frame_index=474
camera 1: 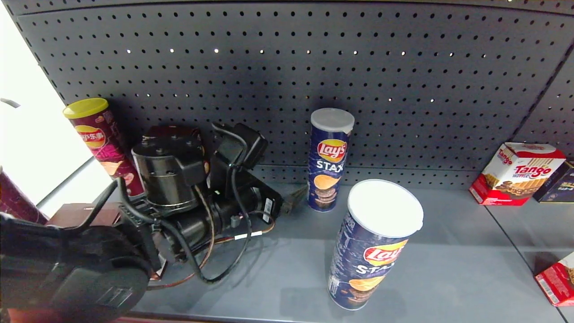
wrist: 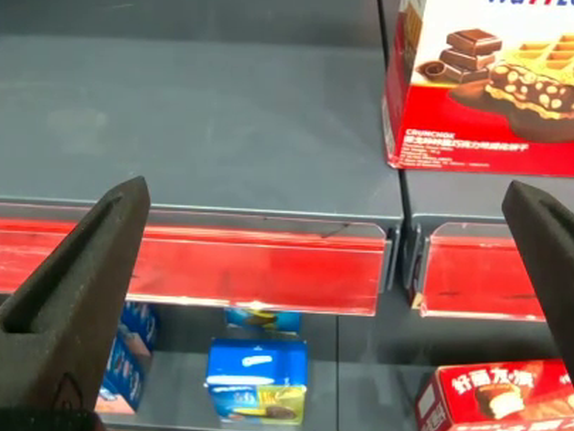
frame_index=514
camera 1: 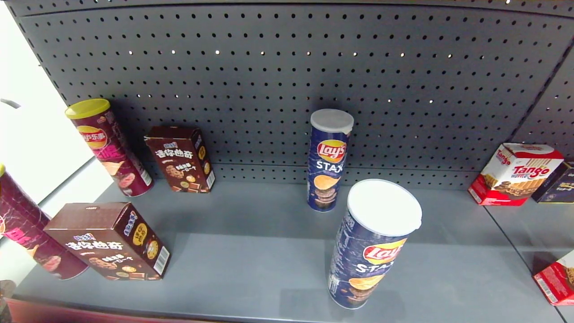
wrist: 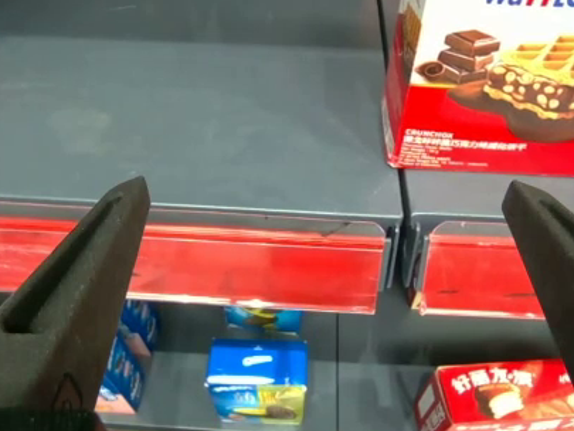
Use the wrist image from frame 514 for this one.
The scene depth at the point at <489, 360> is 58.9 centimetres.
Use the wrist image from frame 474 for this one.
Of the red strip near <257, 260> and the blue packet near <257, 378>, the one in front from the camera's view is the red strip.
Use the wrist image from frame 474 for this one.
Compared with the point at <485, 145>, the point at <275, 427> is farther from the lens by 33.9 centimetres.
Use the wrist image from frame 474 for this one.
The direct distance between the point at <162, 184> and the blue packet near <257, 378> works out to 29.6 centimetres.
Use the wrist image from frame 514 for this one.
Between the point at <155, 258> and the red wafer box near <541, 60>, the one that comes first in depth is the red wafer box near <541, 60>.
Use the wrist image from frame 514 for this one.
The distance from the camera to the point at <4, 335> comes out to 7.5 centimetres.
